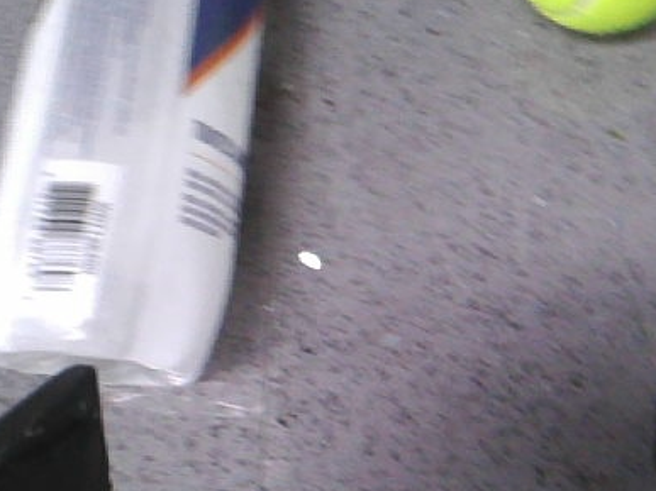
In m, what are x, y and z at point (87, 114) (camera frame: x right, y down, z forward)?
(-0.070, -0.038, 0.244)

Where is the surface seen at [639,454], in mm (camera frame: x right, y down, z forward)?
(92, 62, 247)

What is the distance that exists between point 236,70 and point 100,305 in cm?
9.0

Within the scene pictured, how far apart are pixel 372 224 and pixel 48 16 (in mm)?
125

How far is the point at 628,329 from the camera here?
0.259m

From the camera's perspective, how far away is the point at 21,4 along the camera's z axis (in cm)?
35.2

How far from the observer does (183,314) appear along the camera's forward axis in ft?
0.801

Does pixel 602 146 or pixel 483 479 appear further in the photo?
pixel 602 146

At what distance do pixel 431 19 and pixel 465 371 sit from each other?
0.136m

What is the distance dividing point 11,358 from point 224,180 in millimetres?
78

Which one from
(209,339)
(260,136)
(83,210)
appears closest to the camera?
(83,210)

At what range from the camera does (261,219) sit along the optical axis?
29.7 centimetres

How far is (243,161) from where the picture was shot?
276 mm

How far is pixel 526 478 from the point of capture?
251mm

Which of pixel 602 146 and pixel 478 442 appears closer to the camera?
pixel 478 442

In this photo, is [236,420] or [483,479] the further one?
[236,420]

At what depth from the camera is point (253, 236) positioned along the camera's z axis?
0.296 metres

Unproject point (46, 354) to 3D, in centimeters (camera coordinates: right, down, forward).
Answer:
(-7.7, 2.9, 23.6)

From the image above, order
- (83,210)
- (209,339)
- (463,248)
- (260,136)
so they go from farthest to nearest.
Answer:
1. (260,136)
2. (463,248)
3. (209,339)
4. (83,210)

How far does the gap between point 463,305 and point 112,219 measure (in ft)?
0.373

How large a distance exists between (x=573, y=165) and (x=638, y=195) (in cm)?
2.4

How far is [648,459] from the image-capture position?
246 millimetres

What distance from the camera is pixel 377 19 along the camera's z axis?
317 mm
